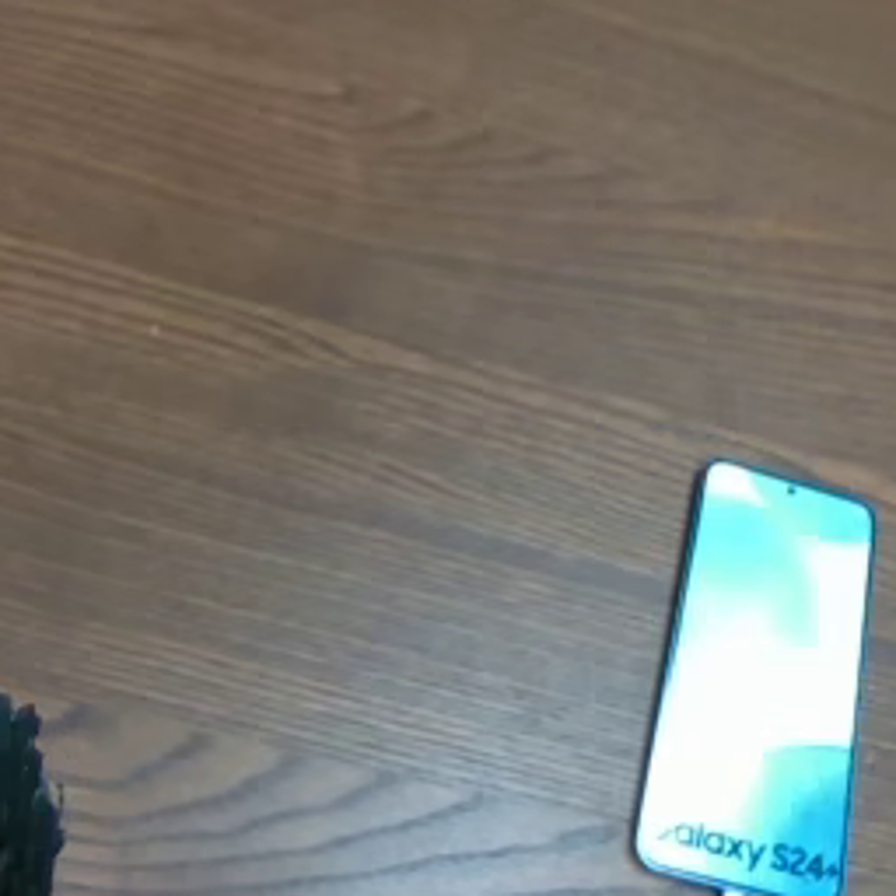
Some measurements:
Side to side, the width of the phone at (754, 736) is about 7.3cm.
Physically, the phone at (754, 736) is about 15.3cm in length.
